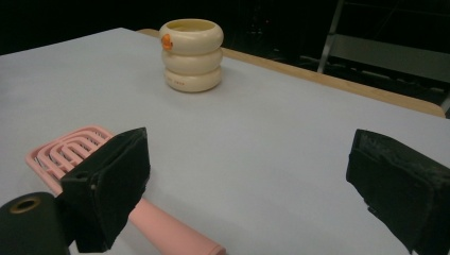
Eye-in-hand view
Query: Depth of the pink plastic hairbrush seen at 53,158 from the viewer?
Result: 22.1 cm.
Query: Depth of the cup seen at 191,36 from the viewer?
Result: 33.3 cm.
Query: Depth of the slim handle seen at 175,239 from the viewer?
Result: 16.8 cm.
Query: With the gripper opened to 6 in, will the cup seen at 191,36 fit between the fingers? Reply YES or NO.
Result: YES.
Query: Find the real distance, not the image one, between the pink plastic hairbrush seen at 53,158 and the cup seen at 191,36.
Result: 22.8 cm.
